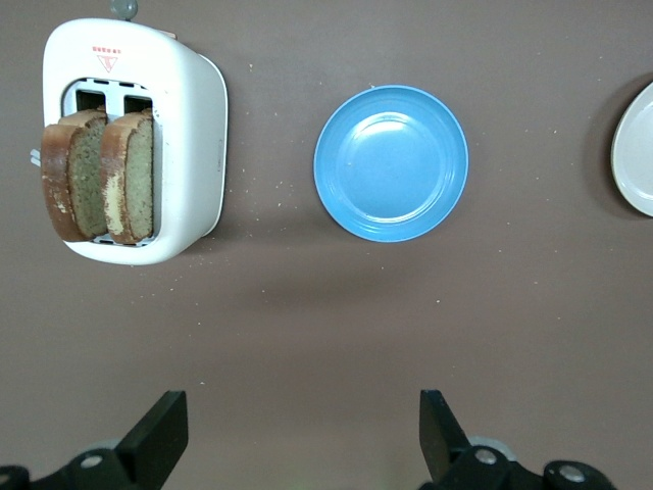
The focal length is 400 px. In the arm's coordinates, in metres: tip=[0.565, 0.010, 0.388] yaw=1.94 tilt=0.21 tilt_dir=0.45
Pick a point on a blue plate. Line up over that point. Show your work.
Blue plate: pixel (391, 152)
Where the gripper would land: (317, 210)
Gap right in the image ≈ 0.098 m
Gap up in the image ≈ 0.077 m
Image right, in the arm's axes = (cos(yaw), sin(yaw)) = (cos(1.94), sin(1.94)) = (-0.361, 0.933)
Image up, in the arm's axes = (-sin(yaw), cos(yaw)) = (-0.933, -0.361)
Move = gap right × image right + gap up × image up = 0.098 × (-0.361, 0.933) + 0.077 × (-0.933, -0.361) = (-0.107, 0.064) m
Goal = tip + move = (0.565, 0.010) + (-0.107, 0.064) = (0.458, 0.074) m
Distance to move = √((-0.107)² + 0.064²) = 0.125 m
Lined up before moving (within 0.02 m)? 0.125 ≥ 0.02, so no
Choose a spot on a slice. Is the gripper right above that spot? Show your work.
Slice: pixel (71, 142)
Where the gripper would land: (317, 210)
Gap right in the image ≈ -0.185 m
Gap up in the image ≈ 0.102 m
Image right, in the arm's axes = (cos(yaw), sin(yaw)) = (cos(1.94), sin(1.94)) = (-0.361, 0.933)
Image up, in the arm's axes = (-sin(yaw), cos(yaw)) = (-0.933, -0.361)
Move = gap right × image right + gap up × image up = -0.185 × (-0.361, 0.933) + 0.102 × (-0.933, -0.361) = (-0.028, -0.209) m
Goal = tip + move = (0.565, 0.010) + (-0.028, -0.209) = (0.537, -0.199) m
Distance to move = √((-0.028)² + (-0.209)²) = 0.211 m
Lined up (within 0.02 m)? 0.211 ≥ 0.02, so no
